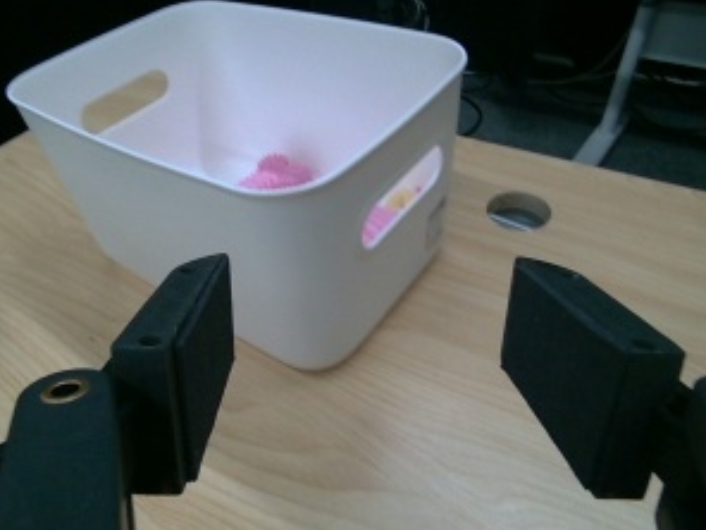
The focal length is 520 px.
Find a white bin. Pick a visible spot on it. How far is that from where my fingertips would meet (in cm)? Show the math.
Where the fingertips would meet: pixel (366, 316), depth ~ 11.2 cm
White bin: pixel (327, 91), depth ~ 39.1 cm
Forward = object depth - fingertip depth = 39.1 - 11.2 = 27.9 cm
Right of the fingertips ~ -0.6 cm
Down from the fingertips ~ -14.9 cm
Distance = sqrt(forward**2 + right**2 + down**2) = sqrt(27.9**2 + (-0.6)**2 + (-14.9)**2) = 31.6 cm
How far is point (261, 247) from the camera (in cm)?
24.2
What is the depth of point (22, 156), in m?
0.567
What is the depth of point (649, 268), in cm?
36.1
